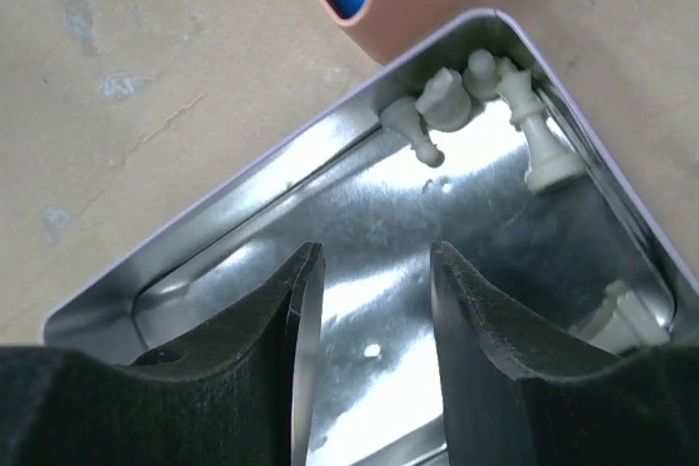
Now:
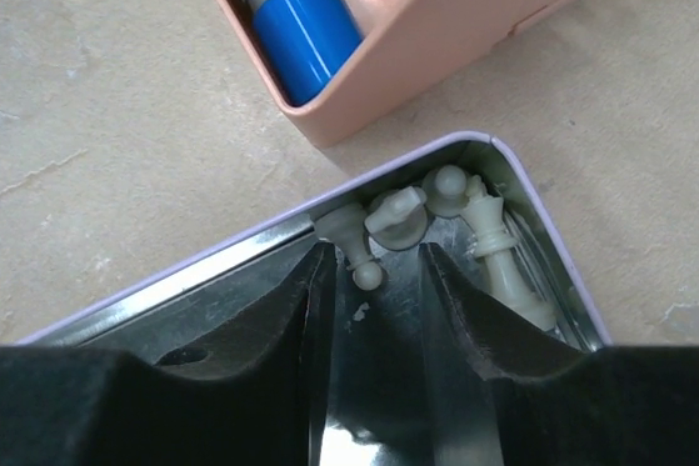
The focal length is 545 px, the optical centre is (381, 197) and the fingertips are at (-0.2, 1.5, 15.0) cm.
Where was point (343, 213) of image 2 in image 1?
[398, 105]
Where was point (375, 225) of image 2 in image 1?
[423, 106]
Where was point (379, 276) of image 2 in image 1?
[435, 153]
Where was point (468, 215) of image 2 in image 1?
[502, 90]
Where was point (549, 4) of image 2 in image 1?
out of view
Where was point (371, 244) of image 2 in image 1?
[429, 131]
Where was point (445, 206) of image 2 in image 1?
[483, 88]
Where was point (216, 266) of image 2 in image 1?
[309, 162]
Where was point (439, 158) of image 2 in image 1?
[467, 43]
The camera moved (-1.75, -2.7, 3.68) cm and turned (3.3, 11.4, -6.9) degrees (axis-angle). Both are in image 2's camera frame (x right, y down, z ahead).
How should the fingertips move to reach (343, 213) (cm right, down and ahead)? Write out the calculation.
Match in image 1: (398, 105)
Lens distortion: small
With the camera's turn undone = (398, 105) rotated by (-3.3, -11.4, 6.9) degrees = (298, 132)
Shift in y = 132 - 213 = -81 px
Pixels from centre = 132 - 197 = -65 px
Depth = (focal length × move down - pixels from centre × move ahead) / shift = (545 × (-2.7) - (-65) × 3.68) / (-81) = (-1471.5 - (-239.2)) / (-81) = -1232.3 / (-81) = 15.2 cm
Right of the camera = (x - centre x) × depth / focal length = (343 - 381) × 15.2 / 545 = -1.1 cm
Down from the camera = (y - centre y) × depth / focal length = (213 - 197) × 15.2 / 545 = 0.4 cm
From the fingertips = (right, down, depth) - fingertips = (-1.1, 0.4, 15.2) - (-0.2, 1.5, 15.0) = (-0.9, -1.1, 0.2) cm
Would closing now pinch that exact spot? maybe
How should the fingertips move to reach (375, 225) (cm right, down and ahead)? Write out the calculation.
Match in image 1: (423, 106)
Lens distortion: small
With the camera's turn undone = (423, 106) rotated by (-3.3, -11.4, 6.9) degrees = (323, 137)
Shift in y = 137 - 225 = -88 px
Pixels from centre = 137 - 197 = -60 px
Depth = (focal length × move down - pixels from centre × move ahead) / shift = (545 × (-2.7) - (-60) × 3.68) / (-88) = (-1471.5 - (-220.8)) / (-88) = -1250.7 / (-88) = 14.2 cm
Right of the camera = (x - centre x) × depth / focal length = (375 - 381) × 14.2 / 545 = -0.2 cm
Down from the camera = (y - centre y) × depth / focal length = (225 - 197) × 14.2 / 545 = 0.7 cm
From the fingertips = (right, down, depth) - fingertips = (-0.2, 0.7, 14.2) - (-0.2, 1.5, 15.0) = (0.0, -0.8, -0.8) cm
Would closing now pinch that exact spot? maybe
